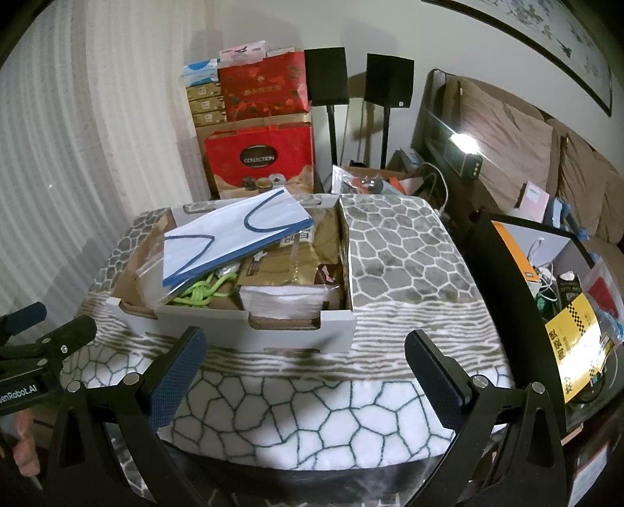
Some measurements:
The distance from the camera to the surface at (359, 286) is 10.5 inches.
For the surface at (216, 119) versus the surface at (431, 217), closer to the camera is the surface at (431, 217).
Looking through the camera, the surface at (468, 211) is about 18.0 inches away.
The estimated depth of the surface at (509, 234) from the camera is 10.2 inches.
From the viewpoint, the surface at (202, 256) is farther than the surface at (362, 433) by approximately 3.3 inches.
